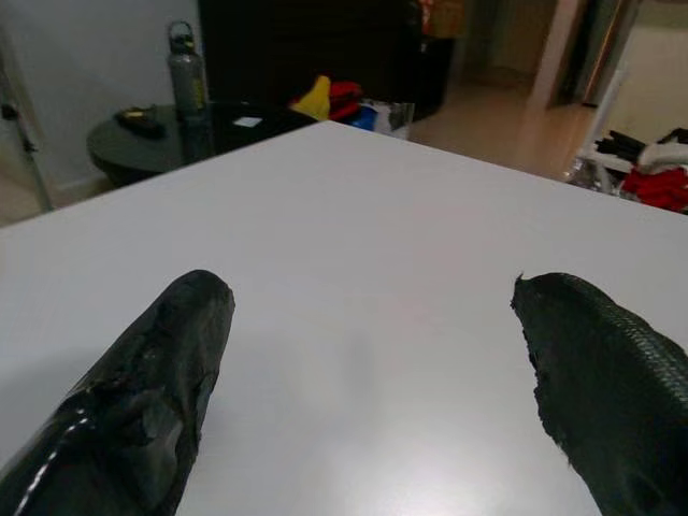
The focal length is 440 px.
Along the camera's viewing axis, point (x=498, y=501) is 208 mm out.
Measured from the camera, point (x=633, y=478) is 66 mm away.
Point (x=294, y=206) appears at a camera distance of 436 mm.
